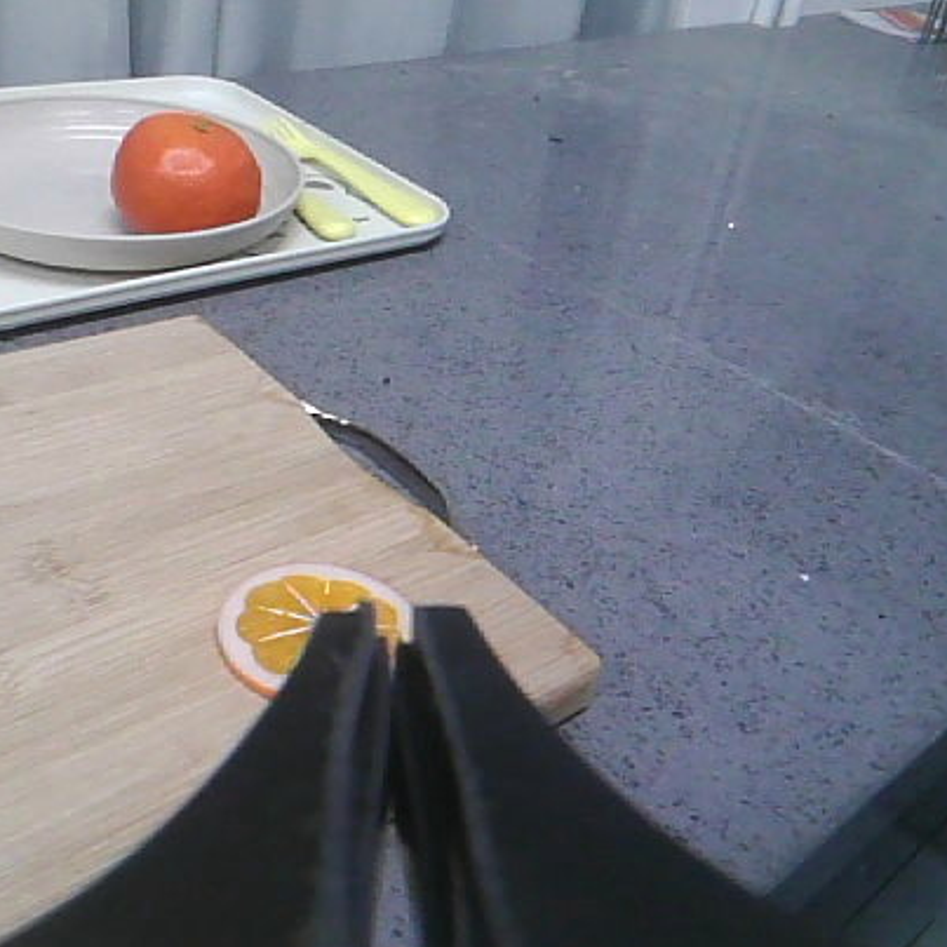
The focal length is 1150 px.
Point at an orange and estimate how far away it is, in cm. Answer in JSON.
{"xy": [189, 175], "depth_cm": 52.7}
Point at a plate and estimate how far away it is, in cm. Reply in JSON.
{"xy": [10, 175], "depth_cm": 62.0}
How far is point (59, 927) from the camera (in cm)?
6.5
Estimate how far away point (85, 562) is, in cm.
34.4
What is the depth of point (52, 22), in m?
0.745
